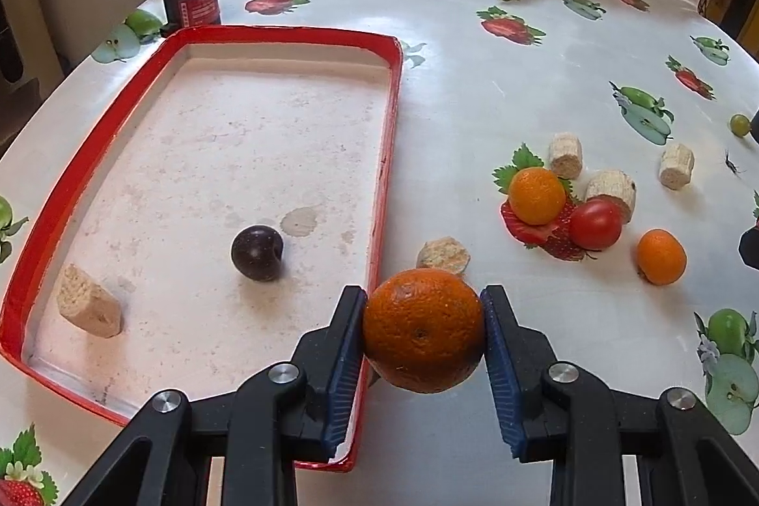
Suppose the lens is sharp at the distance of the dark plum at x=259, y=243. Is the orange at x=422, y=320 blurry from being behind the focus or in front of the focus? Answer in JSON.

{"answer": "in front of the focus"}

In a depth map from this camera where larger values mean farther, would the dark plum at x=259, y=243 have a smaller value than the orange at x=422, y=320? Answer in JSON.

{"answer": "no"}

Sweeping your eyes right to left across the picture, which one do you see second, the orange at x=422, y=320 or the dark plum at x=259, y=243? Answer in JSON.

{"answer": "the dark plum"}

